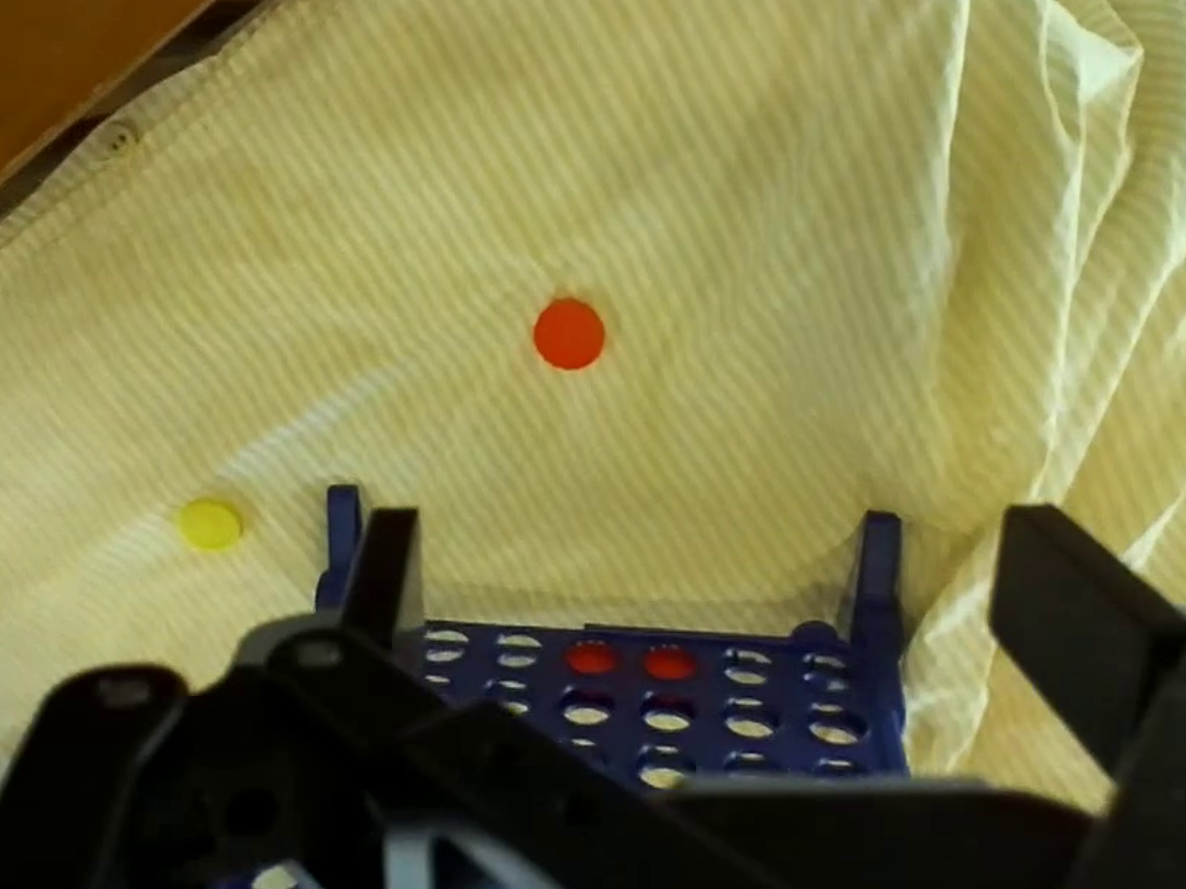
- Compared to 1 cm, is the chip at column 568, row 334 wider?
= yes
